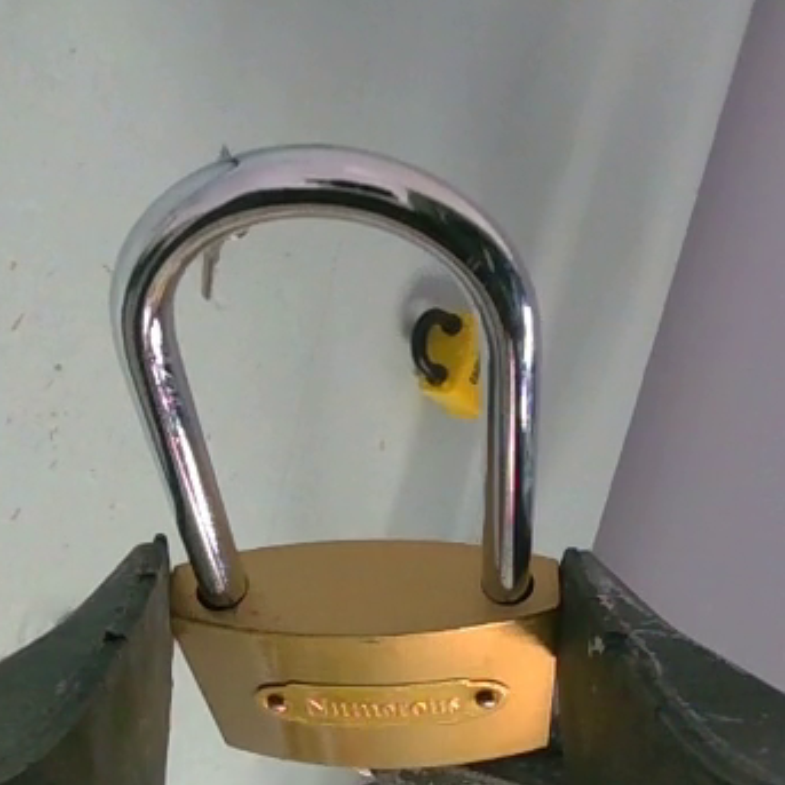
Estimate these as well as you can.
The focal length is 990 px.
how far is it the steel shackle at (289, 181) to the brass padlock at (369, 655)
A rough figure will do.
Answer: 66 millimetres
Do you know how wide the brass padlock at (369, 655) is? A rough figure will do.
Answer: 46 millimetres
